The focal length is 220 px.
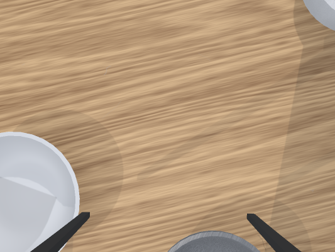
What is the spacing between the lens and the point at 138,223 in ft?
0.573

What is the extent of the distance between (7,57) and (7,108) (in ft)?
0.146

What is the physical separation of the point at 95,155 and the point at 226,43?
145 millimetres

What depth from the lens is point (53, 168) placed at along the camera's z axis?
0.176 m

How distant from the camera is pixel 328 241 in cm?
16.9

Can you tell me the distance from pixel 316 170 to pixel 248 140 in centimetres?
6.0

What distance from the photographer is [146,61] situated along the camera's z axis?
18.8cm

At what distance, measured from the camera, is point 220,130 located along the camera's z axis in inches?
7.09

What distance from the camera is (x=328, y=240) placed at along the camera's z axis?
16.9 cm

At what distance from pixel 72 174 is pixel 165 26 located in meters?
0.141

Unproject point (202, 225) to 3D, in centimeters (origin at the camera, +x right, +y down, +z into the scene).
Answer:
(2.8, 8.0, 17.3)

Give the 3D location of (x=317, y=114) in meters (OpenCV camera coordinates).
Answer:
(0.125, -0.010, 0.179)

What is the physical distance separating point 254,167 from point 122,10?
0.174 meters

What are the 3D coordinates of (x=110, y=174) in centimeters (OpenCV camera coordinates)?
(-4.7, 4.0, 17.9)

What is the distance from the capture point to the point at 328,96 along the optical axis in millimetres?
180

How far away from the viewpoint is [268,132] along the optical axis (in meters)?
0.179

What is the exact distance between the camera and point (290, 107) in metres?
0.180

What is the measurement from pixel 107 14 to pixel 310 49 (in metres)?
0.176
